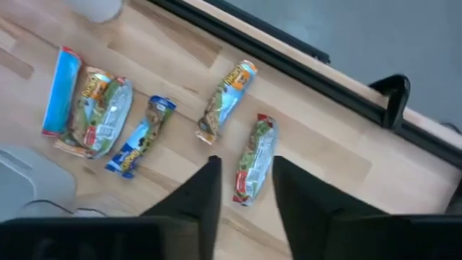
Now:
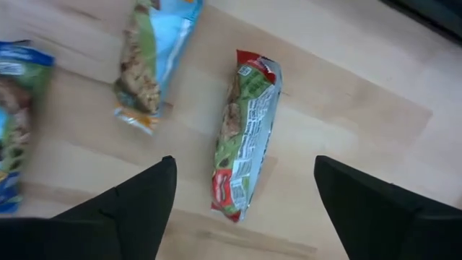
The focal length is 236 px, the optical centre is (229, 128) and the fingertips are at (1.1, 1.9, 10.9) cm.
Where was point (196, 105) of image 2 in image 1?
[233, 138]
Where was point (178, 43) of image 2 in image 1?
[230, 107]
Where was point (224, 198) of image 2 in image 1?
[240, 188]
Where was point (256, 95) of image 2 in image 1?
[263, 133]
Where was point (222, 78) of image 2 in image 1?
[248, 126]
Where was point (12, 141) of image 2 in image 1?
[148, 138]
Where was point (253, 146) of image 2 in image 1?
[261, 163]
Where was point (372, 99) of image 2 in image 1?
[332, 149]
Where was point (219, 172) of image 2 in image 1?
[240, 172]
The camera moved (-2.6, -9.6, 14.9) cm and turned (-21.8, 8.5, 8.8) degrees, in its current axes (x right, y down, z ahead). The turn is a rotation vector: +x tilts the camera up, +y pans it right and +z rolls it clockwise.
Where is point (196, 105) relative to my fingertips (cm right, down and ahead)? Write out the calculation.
Same point in image 1: (233, 138)
Lens distortion: small
Without the rotation = (233, 138) rotated by (21.8, -8.5, -8.8) degrees = (191, 47)
Parallax in y = 47 - 105 = -58 px
Pixels from centre = 47 - 128 = -81 px
Depth = (focal length × move down - pixels from centre × move ahead) / parallax = (236 × (-9.6) - (-81) × 14.9) / (-58) = (-2265.6 - (-1206.9)) / (-58) = -1058.7 / (-58) = 18.3 cm
Right of the camera = (x - centre x) × depth / focal length = (196 - 229) × 18.3 / 236 = -2.6 cm
Down from the camera = (y - centre y) × depth / focal length = (105 - 128) × 18.3 / 236 = -1.8 cm
From the fingertips = (right, down, depth) - fingertips = (-2.6, -1.8, 18.3) - (1.1, 1.9, 10.9) = (-3.7, -3.7, 7.4) cm
Between the fingers? no
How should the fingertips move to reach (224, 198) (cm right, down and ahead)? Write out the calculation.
Same point in image 1: (240, 188)
Lens distortion: small
Without the rotation = (240, 188) rotated by (21.8, -8.5, -8.8) degrees = (207, 97)
Parallax in y = 97 - 198 = -101 px
Pixels from centre = 97 - 128 = -31 px
Depth = (focal length × move down - pixels from centre × move ahead) / parallax = (236 × (-9.6) - (-31) × 14.9) / (-101) = (-2265.6 - (-461.9)) / (-101) = -1803.7 / (-101) = 17.9 cm
Right of the camera = (x - centre x) × depth / focal length = (224 - 229) × 17.9 / 236 = -0.4 cm
Down from the camera = (y - centre y) × depth / focal length = (198 - 128) × 17.9 / 236 = 5.3 cm
From the fingertips = (right, down, depth) - fingertips = (-0.4, 5.3, 17.9) - (1.1, 1.9, 10.9) = (-1.5, 3.4, 7.0) cm
Between the fingers? no
